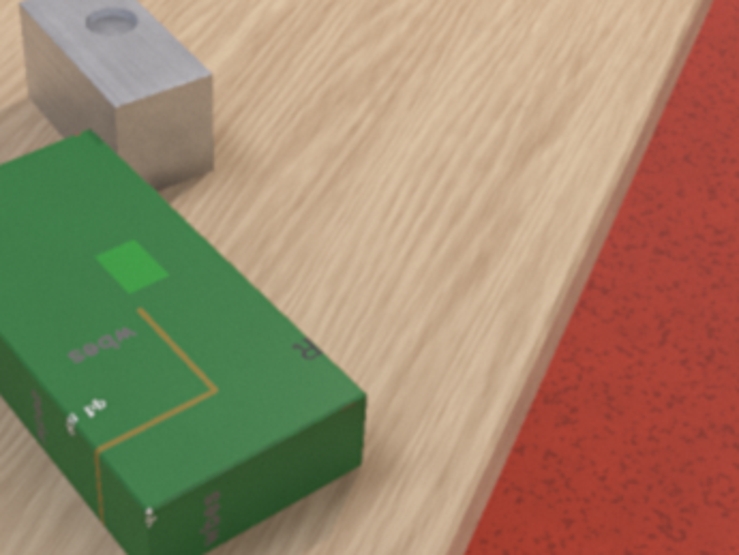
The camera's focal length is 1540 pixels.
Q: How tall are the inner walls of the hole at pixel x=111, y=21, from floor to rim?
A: 0.4 cm.
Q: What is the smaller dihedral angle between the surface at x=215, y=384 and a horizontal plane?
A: 0 deg.
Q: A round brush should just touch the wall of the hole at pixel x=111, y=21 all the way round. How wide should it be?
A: 1.9 cm.
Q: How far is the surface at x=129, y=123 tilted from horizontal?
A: 90 deg.
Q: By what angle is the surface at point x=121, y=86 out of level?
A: 0 deg.
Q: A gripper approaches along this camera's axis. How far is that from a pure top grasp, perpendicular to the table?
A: 48 deg.
